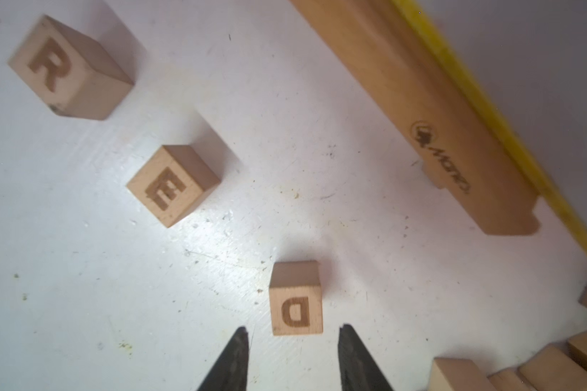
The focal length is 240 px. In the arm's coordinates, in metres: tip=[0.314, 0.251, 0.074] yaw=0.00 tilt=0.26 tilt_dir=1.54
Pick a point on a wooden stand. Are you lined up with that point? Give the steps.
Wooden stand: pixel (448, 137)
Going straight down, the gripper lands at: (298, 284)
Gap right in the picture ≈ 0.060 m
Gap up in the picture ≈ 0.074 m
Picture right, in the arm's axes = (cos(yaw), sin(yaw)) = (cos(0.00), sin(0.00)) = (1.000, 0.000)
Picture up, in the arm's axes = (-sin(yaw), cos(yaw)) = (0.000, 1.000)
Move = gap right × picture right + gap up × picture up = 0.060 × (1.000, 0.000) + 0.074 × (0.000, 1.000) = (0.060, 0.074) m
Goal = tip + move = (0.314, 0.251) + (0.060, 0.074) = (0.374, 0.325) m
Distance to move = √(0.060² + 0.074²) = 0.095 m
Lined up (within 0.02 m)? 0.095 ≥ 0.02, so no
